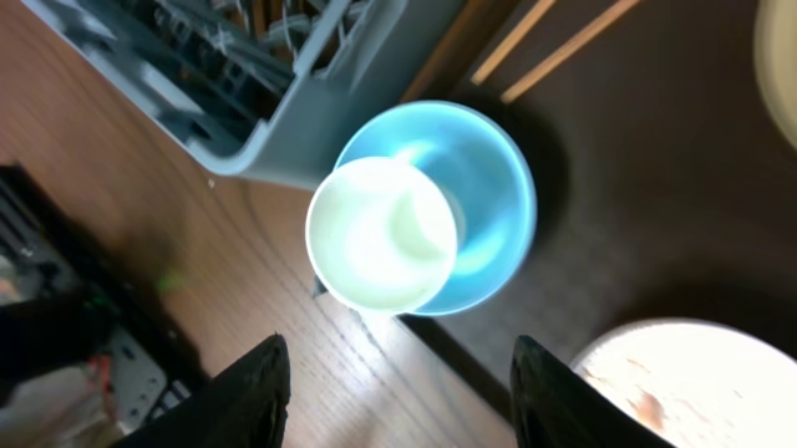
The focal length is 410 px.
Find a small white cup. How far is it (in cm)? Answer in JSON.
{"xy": [369, 232], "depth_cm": 21.5}
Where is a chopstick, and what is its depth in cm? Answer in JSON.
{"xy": [557, 55], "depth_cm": 24.3}
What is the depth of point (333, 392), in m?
0.31
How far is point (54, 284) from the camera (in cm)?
36.4
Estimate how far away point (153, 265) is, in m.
0.36
